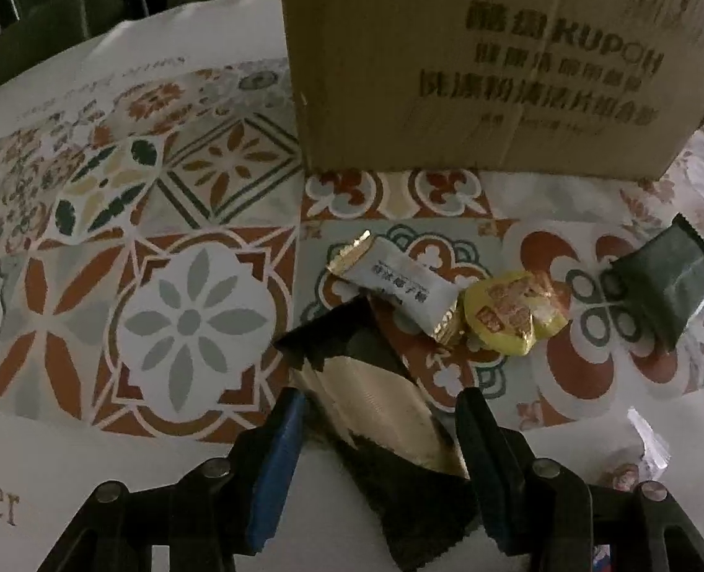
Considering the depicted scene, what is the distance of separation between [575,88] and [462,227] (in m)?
0.09

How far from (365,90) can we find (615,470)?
0.17 m

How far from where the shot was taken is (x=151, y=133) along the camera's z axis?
8.82 inches

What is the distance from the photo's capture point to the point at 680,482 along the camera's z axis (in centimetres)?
9.8

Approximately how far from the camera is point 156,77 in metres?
0.28

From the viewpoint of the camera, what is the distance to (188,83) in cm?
26.2

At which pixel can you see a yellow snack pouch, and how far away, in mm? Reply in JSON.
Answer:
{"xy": [512, 312], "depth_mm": 124}

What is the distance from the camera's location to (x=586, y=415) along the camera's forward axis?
0.12 meters

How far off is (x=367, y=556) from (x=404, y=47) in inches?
7.06

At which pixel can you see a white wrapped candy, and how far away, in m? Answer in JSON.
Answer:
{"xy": [403, 285], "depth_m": 0.140}

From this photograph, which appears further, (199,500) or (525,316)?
(525,316)

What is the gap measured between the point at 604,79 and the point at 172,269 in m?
0.22

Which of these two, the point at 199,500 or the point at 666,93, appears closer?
the point at 199,500

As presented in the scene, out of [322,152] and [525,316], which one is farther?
[322,152]

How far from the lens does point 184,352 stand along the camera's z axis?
0.458 feet

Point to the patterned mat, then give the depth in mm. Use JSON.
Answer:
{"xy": [186, 312], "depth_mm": 149}

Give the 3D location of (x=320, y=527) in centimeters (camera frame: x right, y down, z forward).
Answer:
(-1.2, 7.7, 10.5)

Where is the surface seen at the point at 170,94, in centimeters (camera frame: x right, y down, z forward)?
(-14.7, -15.3, 25.3)

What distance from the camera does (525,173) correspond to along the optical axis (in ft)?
0.62

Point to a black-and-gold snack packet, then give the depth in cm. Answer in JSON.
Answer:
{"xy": [378, 424], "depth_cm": 11.3}

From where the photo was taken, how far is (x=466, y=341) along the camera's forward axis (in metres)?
0.14
